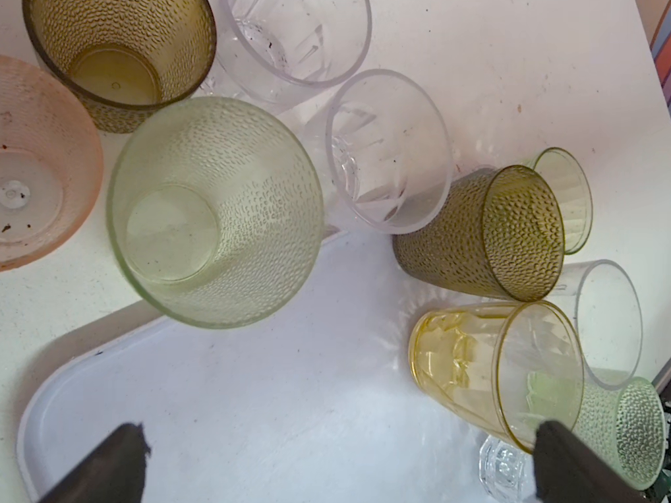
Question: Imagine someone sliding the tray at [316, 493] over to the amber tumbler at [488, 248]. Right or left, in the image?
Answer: right

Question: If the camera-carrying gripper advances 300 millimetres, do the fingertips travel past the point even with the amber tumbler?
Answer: yep

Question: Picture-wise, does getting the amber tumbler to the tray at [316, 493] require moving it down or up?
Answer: down

